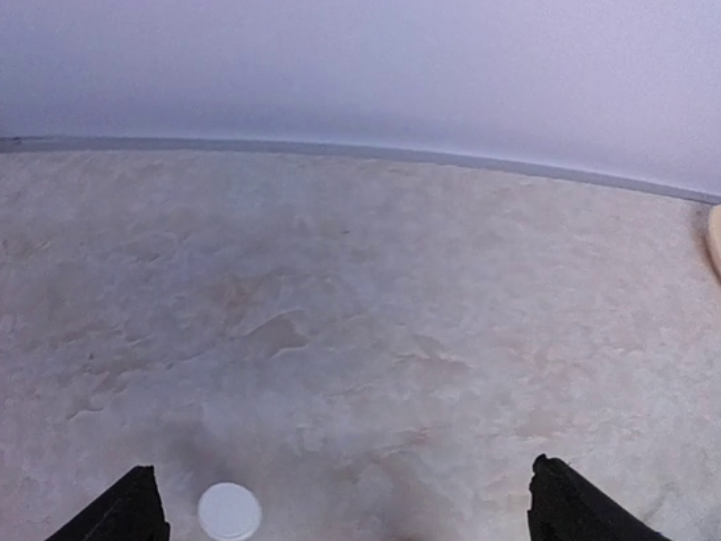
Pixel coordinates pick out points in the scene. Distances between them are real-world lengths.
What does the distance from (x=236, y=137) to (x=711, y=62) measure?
0.561m

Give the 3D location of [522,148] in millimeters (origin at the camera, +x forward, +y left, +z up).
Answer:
(511, -191, 142)

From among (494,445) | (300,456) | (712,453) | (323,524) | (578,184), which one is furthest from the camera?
(578,184)

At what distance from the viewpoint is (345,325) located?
0.341 m

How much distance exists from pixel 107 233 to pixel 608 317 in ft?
1.485

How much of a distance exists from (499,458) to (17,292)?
387 millimetres

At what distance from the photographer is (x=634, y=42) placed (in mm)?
390

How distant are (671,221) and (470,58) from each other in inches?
13.47

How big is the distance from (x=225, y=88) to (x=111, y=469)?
0.345m

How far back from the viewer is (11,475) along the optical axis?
0.225m

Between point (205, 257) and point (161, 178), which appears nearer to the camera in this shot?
point (205, 257)

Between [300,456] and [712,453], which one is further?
[712,453]

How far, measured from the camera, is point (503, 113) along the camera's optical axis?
0.467 metres

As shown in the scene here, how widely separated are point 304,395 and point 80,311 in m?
0.179

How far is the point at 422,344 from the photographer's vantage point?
0.345 m

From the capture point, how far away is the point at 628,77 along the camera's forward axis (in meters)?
0.427

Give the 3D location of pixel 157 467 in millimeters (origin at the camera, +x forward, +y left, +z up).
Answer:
(257, 127, -126)

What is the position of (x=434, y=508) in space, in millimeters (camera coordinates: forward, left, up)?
(276, -50, -156)

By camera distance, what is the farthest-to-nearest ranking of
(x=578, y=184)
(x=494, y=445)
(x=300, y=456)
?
(x=578, y=184) → (x=494, y=445) → (x=300, y=456)

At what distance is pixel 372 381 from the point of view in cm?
32.1

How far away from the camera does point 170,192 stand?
38.3cm

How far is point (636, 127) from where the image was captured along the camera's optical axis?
489mm

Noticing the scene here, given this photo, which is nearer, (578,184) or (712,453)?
(712,453)
